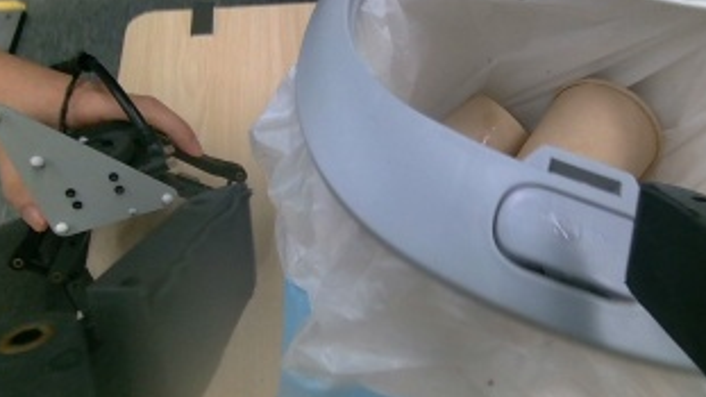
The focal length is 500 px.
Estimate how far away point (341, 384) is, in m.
0.174
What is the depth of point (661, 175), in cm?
27.9
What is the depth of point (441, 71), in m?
0.287
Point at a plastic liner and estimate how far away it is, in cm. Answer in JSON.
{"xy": [477, 23], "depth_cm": 26.1}
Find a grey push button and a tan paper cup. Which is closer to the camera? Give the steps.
Grey push button: at (561, 234), depth ≈ 12.0 cm
Tan paper cup: at (598, 123), depth ≈ 27.3 cm
Compare the depths: 12.0 < 27.3
Answer: grey push button
